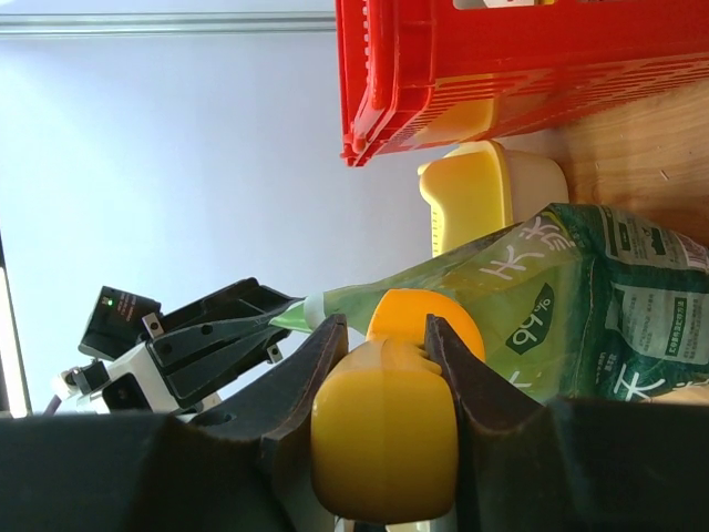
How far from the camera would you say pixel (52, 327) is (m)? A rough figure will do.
The depth is 1.04 metres.
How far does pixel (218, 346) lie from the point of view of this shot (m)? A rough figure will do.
Approximately 0.38 metres.
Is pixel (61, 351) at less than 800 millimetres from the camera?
no
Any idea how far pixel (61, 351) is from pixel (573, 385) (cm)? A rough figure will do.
107 centimetres or so.
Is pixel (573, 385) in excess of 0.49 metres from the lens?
no
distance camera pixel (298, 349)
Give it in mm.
I'd say 112 millimetres.
